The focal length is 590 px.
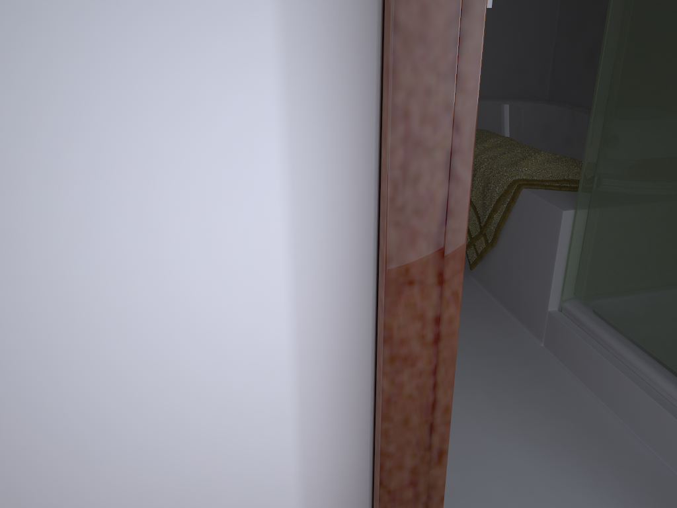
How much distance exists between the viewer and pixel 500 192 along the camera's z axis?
6.40 ft

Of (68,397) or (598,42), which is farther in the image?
(598,42)

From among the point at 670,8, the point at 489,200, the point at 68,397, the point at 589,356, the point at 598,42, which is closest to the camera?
the point at 68,397

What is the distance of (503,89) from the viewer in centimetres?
339

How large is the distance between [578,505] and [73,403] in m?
1.13

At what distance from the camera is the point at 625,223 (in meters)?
1.52

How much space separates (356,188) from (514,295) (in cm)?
158

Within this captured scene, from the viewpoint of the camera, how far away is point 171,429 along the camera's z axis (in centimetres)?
60

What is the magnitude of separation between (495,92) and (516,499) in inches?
103

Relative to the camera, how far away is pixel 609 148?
5.09ft

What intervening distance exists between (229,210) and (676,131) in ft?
3.95

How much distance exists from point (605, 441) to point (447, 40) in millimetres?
1316

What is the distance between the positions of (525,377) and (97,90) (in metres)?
1.52

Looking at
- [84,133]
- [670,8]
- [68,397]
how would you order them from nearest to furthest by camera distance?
[84,133] < [68,397] < [670,8]

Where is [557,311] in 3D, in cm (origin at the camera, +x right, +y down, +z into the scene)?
(67, 18, 180)

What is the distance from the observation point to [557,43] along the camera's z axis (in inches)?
131

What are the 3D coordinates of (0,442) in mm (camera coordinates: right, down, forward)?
(-324, 181, 562)

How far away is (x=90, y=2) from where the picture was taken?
44 centimetres

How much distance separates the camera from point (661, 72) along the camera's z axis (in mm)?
1354

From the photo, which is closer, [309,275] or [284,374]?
[309,275]

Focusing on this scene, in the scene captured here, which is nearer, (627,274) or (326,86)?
(326,86)

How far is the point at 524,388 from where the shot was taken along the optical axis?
1.66 metres

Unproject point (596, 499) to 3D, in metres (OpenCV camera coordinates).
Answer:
(0.57, 0.54, 1.29)
